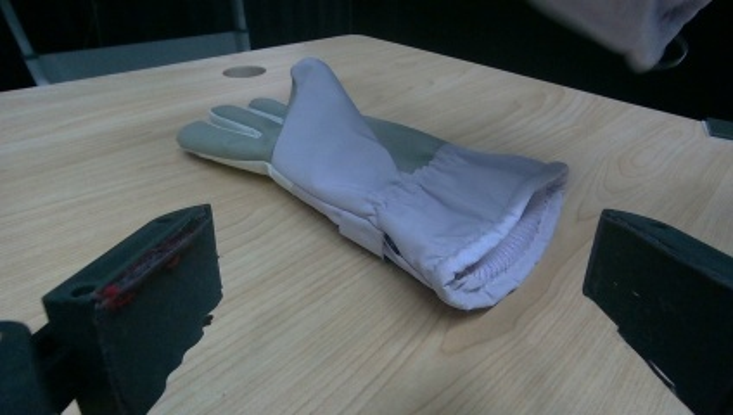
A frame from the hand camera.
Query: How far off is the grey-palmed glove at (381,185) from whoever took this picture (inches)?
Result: I'd estimate 7.1 in.
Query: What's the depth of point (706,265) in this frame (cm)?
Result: About 6.4 cm from the camera.
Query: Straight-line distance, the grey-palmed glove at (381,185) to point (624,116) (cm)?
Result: About 29.7 cm, straight-line.
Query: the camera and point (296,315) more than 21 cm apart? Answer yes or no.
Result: no
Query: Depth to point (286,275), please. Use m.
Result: Somewhere near 0.178 m.
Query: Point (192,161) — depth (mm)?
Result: About 265 mm from the camera.
